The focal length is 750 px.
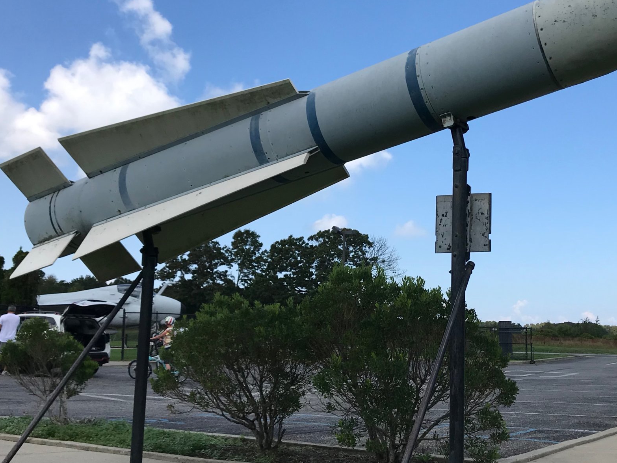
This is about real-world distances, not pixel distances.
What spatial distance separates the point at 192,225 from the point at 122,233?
0.76 m

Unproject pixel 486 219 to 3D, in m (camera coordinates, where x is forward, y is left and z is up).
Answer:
(4.57, -1.10, 0.07)

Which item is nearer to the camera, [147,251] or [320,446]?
[147,251]

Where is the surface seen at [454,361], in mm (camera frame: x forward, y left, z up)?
(4454, -872, -780)

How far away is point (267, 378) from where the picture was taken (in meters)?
7.75

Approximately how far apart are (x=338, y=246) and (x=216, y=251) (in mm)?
11983

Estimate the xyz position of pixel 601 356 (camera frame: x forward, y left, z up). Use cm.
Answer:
(3932, -1570, -671)

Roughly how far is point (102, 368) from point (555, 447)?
58.8ft

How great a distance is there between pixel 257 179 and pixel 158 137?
45.1 inches

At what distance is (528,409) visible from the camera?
13.7 metres

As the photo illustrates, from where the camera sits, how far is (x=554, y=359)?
3539 centimetres

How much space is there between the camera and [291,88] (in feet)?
18.4

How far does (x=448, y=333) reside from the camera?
429cm

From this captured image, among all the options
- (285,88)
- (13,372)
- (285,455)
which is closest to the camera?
(285,88)

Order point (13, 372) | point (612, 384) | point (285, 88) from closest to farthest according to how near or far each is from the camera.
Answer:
point (285, 88) → point (13, 372) → point (612, 384)

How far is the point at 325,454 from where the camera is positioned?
8.27m

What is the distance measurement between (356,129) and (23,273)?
3.19m

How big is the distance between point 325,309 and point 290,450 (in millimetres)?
2069

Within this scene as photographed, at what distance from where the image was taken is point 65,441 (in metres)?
9.20

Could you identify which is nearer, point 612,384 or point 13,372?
point 13,372

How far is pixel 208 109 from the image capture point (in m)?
5.90

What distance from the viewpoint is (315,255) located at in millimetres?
61108

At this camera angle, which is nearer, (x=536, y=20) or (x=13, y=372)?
(x=536, y=20)
